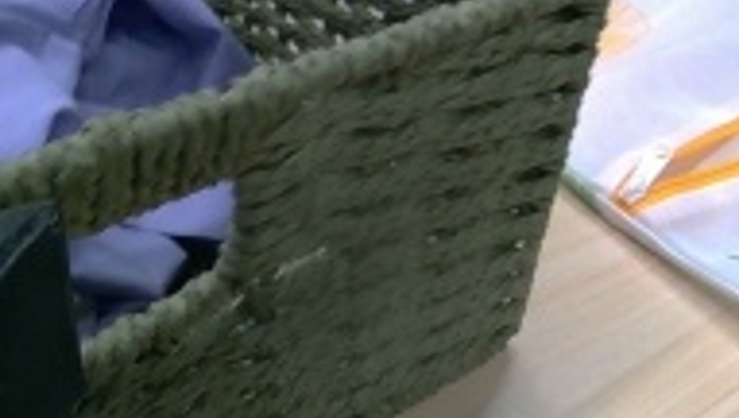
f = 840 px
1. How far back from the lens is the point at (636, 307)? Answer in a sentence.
Its depth is about 26.7 centimeters.
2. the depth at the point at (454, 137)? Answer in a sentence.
I'd estimate 16.7 centimeters.
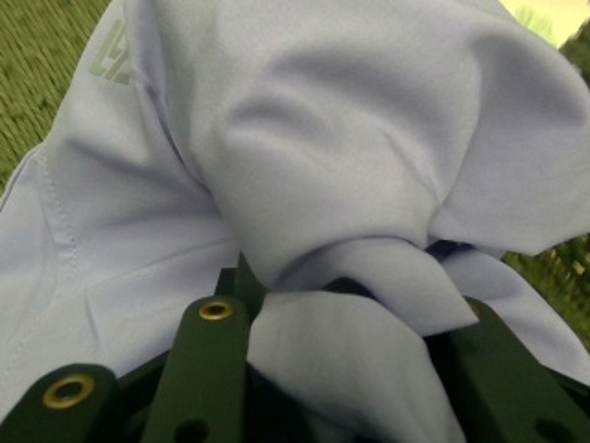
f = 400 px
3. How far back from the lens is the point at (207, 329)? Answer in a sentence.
Its depth is about 7.1 centimeters.
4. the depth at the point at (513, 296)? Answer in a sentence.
I'd estimate 9.3 centimeters.
